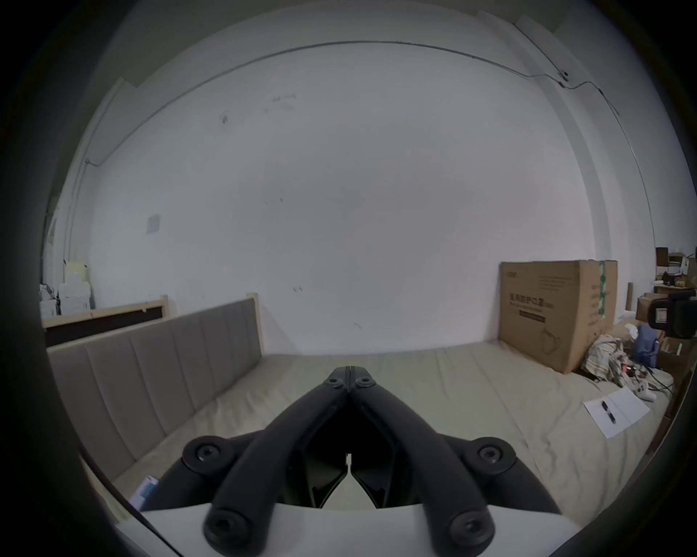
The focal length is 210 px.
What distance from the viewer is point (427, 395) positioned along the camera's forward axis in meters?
0.645

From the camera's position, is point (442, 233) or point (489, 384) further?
point (442, 233)

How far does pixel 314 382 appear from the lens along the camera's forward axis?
81.2cm

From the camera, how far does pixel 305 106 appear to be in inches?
42.93

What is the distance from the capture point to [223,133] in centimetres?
115.0

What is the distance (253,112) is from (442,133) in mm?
1382

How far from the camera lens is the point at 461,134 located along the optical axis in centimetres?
101.1

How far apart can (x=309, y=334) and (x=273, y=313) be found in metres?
0.252

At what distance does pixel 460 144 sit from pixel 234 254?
162.2 centimetres

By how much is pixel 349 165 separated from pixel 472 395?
1282 millimetres

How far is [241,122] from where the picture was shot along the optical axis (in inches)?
44.68

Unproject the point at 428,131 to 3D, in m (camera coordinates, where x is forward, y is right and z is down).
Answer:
(1.034, 0.512, -0.948)

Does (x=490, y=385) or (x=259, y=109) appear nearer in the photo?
(x=490, y=385)

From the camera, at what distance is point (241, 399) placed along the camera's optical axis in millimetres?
637

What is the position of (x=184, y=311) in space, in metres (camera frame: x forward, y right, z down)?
(1.228, -1.246, 0.247)

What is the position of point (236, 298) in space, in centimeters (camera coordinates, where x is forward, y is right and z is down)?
(118.0, -71.3, 12.3)

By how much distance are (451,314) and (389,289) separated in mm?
398

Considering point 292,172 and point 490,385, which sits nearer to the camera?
point 490,385

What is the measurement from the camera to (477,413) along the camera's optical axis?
1.571ft

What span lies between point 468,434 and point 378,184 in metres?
1.197

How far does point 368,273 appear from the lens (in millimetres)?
1113

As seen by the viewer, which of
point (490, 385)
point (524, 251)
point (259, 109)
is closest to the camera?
point (490, 385)

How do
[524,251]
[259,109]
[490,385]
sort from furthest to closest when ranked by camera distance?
1. [259,109]
2. [524,251]
3. [490,385]
